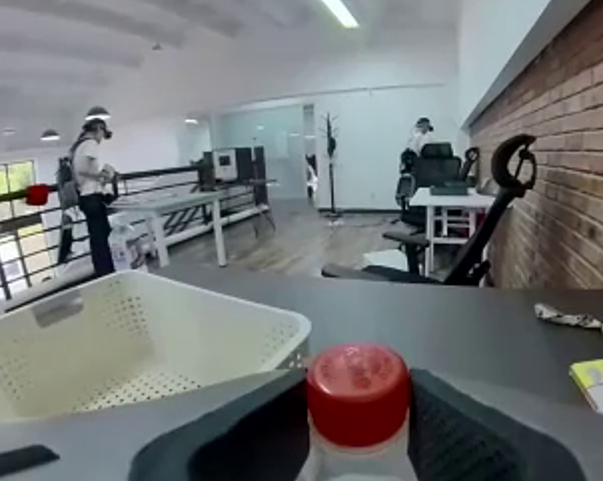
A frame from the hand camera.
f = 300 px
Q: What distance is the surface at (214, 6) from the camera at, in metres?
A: 4.241 metres
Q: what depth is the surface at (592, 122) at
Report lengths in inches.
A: 20.9 inches
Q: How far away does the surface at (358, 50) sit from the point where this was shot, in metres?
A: 4.438 metres
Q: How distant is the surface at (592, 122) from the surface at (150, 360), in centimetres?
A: 112.1 centimetres
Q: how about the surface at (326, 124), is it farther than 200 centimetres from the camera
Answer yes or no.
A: Yes
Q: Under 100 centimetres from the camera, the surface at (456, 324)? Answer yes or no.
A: Yes
